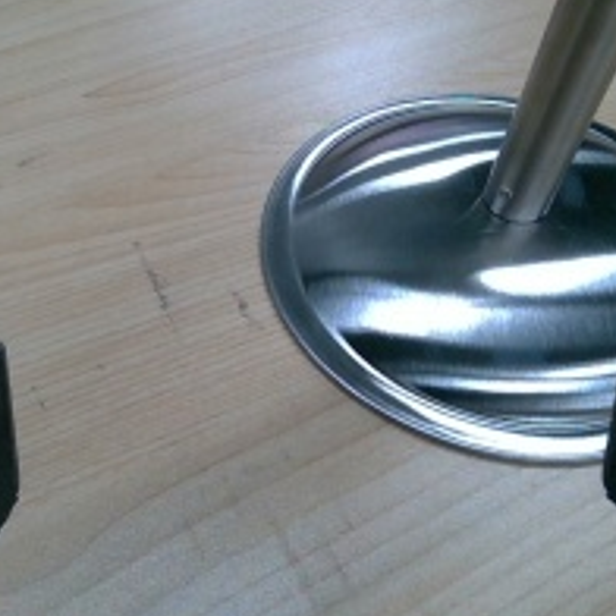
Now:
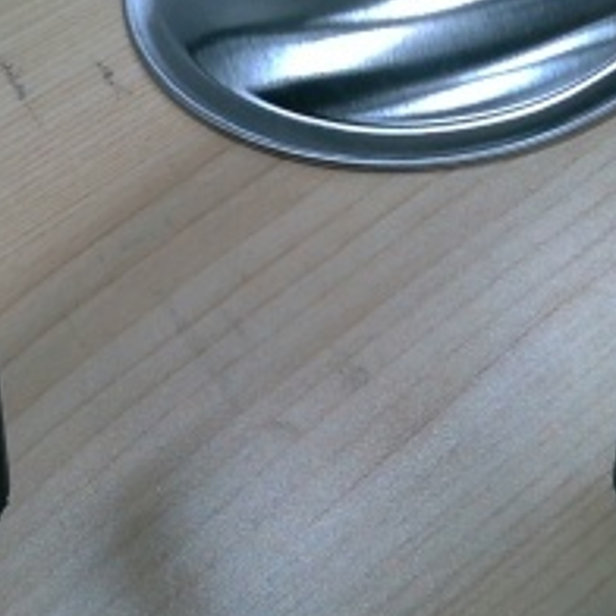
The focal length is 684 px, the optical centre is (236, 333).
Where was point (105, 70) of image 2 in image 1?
[240, 301]
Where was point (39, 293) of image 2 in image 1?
[167, 499]
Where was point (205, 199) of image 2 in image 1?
[320, 443]
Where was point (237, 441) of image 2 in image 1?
out of view
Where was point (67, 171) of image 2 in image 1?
[200, 387]
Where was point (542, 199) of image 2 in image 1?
[600, 509]
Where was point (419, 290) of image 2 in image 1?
[496, 569]
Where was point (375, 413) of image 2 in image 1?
out of view
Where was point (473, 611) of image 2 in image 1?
out of view
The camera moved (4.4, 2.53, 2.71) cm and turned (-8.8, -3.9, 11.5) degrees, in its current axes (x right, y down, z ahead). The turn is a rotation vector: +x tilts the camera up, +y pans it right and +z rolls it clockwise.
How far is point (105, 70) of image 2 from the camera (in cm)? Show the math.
Match in image 1: (240, 301)
Lens distortion: small
With the camera's turn undone = (240, 301) rotated by (8.8, 3.9, -11.5) degrees = (270, 190)
Disparity in x = 270 - 105 = 165 px
Pixels from centre = 270 - 236 = 34 px
Depth = (focal length * move right - pixels from centre * move ahead) / disparity = (684 * 4.4 - 34 * 2.71) / 165 = (3009.6 - 92.14) / 165 = 2917.46 / 165 = 17.7 cm
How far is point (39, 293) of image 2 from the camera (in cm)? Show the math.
Match in image 1: (167, 499)
Lens distortion: small
With the camera's turn undone = (167, 499) rotated by (8.8, 3.9, -11.5) degrees = (238, 397)
Disparity in x = 238 - 39 = 199 px
Pixels from centre = 238 - 236 = 2 px
Depth = (focal length * move right - pixels from centre * move ahead) / disparity = (684 * 4.4 - 2 * 2.71) / 199 = (3009.6 - 5.42) / 199 = 3004.18 / 199 = 15.1 cm
